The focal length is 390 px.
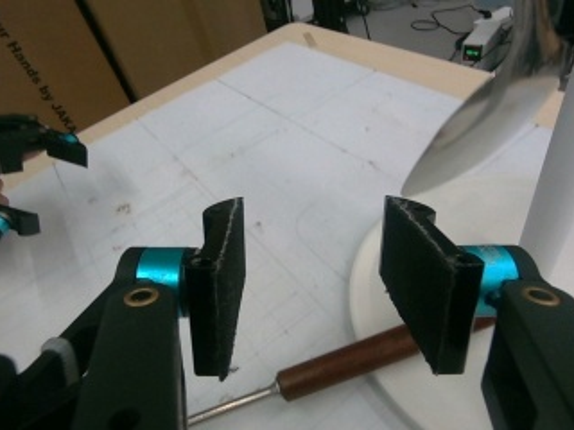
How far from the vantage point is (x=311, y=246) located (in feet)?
1.010

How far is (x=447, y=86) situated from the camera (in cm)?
45.2

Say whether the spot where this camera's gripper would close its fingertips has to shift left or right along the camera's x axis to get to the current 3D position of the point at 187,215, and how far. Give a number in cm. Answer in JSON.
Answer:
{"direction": "left", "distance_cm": 10.0}

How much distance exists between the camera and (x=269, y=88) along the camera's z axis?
50.5cm

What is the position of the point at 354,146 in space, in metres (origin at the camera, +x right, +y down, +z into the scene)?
(0.065, -0.067, 0.383)

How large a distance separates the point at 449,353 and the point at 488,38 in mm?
1758

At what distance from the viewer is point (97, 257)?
1.163ft

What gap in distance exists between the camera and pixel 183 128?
48.7cm

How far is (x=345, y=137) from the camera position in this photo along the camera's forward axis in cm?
39.7

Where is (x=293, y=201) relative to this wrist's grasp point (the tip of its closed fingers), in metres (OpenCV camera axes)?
(0.000, -0.018, 0.236)

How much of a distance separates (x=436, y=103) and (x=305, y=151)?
0.472ft

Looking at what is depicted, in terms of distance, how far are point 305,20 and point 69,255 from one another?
6.792 ft

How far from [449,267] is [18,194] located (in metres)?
0.532

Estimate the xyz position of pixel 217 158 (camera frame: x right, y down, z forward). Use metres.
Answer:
(-0.075, -0.061, 0.421)

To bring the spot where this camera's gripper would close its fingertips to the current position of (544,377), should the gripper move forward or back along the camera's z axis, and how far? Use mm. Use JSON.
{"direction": "back", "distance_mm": 59}

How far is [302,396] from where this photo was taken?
0.212m

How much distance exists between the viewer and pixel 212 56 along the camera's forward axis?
192.1cm

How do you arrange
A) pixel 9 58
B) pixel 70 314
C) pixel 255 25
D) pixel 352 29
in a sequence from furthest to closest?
pixel 352 29 → pixel 255 25 → pixel 9 58 → pixel 70 314

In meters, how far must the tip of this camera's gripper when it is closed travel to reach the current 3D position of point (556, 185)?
0.128

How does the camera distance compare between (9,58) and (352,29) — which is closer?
(9,58)

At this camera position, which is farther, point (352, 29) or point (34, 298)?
point (352, 29)

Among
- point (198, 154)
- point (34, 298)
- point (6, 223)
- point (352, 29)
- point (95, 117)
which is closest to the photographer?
point (6, 223)

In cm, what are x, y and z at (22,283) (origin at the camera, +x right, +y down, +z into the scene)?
(-24.6, 6.4, 35.2)

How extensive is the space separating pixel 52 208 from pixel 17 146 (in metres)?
0.095

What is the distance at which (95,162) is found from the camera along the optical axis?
47.8 centimetres

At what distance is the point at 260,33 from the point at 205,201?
74.49 inches

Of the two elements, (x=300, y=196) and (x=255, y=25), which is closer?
(x=300, y=196)
